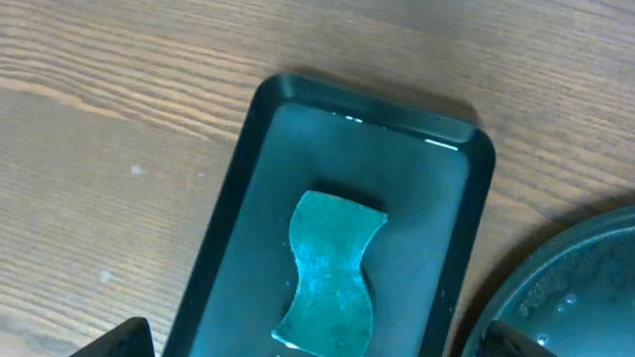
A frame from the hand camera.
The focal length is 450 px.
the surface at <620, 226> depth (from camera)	0.347 m
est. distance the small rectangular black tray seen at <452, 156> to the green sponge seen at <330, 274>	0.140 m
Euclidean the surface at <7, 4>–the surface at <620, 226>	0.569 m
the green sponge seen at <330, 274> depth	0.329 m
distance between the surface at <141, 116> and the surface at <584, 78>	0.378 m
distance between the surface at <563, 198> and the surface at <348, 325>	0.199 m
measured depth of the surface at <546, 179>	0.364 m
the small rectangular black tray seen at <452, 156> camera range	0.371 m
